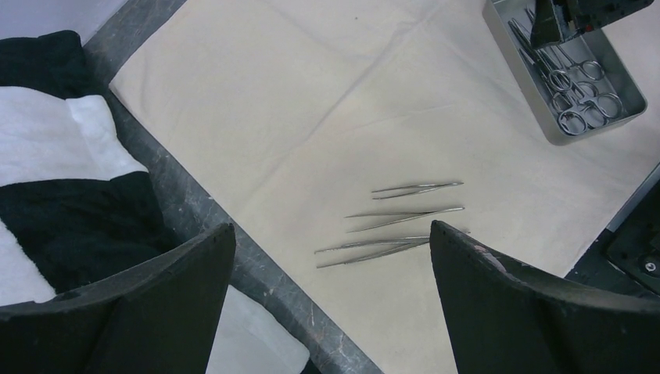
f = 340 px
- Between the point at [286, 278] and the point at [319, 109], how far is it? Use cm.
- 20.8 cm.
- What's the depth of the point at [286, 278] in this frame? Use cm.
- 39.1 cm.
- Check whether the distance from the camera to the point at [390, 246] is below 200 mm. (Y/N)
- N.
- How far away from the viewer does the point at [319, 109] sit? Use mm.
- 425 mm.
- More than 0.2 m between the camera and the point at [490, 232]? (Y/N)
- Y.
